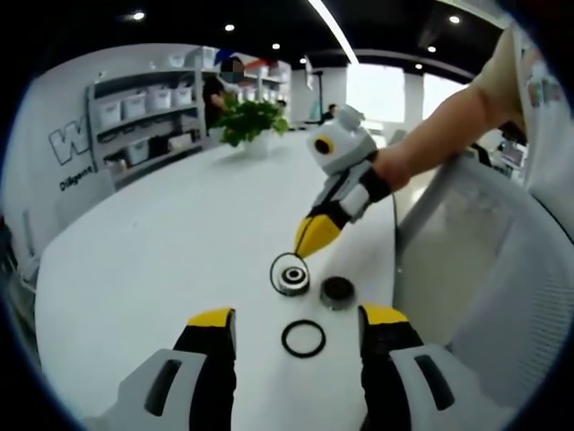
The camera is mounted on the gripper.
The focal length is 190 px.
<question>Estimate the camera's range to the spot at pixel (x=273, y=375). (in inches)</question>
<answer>Its depth is about 5.5 in.</answer>
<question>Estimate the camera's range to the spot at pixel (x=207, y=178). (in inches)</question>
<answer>Its depth is about 25.5 in.</answer>
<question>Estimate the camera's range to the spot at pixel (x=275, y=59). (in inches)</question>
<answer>Its depth is about 128.0 in.</answer>
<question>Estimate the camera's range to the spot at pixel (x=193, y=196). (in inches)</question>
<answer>Its depth is about 20.4 in.</answer>
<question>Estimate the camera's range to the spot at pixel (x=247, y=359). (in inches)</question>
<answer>Its depth is about 6.1 in.</answer>
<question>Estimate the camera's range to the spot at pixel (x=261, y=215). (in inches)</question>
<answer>Its depth is about 15.7 in.</answer>
